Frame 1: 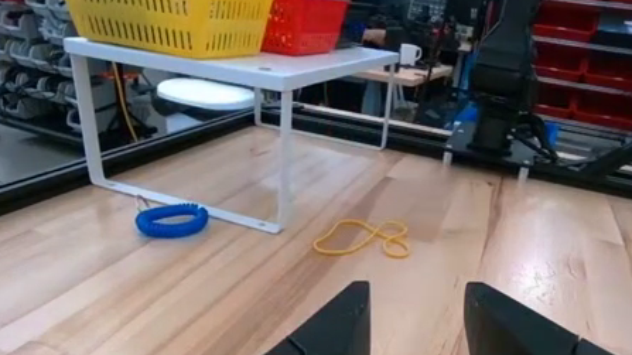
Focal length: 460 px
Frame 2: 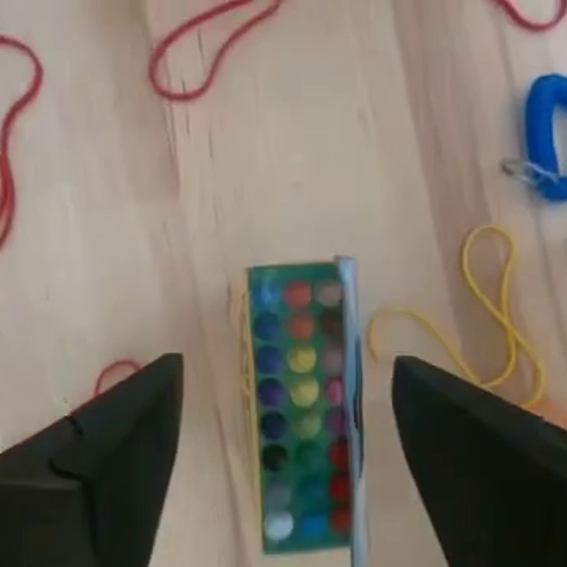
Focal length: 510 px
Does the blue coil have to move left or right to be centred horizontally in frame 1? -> right
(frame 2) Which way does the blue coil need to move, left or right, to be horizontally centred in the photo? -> left
